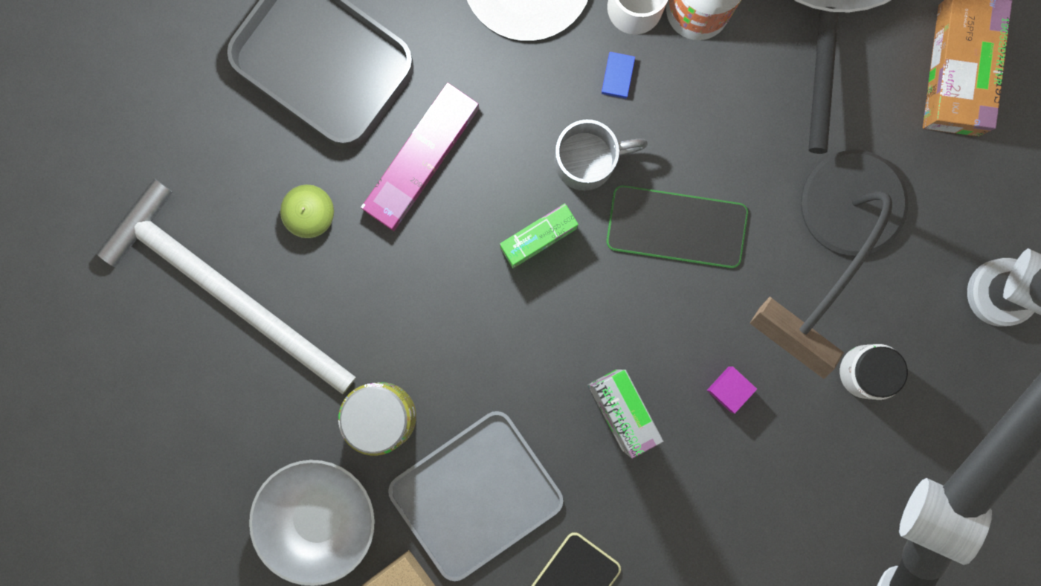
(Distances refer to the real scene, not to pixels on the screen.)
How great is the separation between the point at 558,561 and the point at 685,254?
387 millimetres

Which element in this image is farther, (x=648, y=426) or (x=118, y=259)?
(x=118, y=259)

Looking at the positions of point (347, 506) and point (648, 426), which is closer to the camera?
point (648, 426)

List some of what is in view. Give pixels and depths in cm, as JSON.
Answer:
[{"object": "bowl", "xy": [311, 522], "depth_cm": 201.3}, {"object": "box", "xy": [538, 236], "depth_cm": 196.0}]

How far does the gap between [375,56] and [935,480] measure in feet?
2.70

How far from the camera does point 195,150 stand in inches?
80.10

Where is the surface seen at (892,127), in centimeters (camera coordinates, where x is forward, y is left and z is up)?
(203.8, -43.8, 19.5)

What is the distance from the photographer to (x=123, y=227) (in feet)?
6.58

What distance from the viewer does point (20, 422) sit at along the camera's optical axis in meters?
2.02

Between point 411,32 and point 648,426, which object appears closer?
point 648,426

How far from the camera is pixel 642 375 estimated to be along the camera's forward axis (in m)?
2.02

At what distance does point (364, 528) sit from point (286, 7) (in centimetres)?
61.7

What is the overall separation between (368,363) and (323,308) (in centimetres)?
8.4

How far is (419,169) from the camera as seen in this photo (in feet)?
6.55

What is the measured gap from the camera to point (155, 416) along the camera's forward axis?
202.1cm

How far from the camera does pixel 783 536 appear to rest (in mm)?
2017

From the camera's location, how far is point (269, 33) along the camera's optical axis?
2.04 meters

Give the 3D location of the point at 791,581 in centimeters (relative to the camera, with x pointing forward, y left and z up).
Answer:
(201.5, -31.6, -33.6)
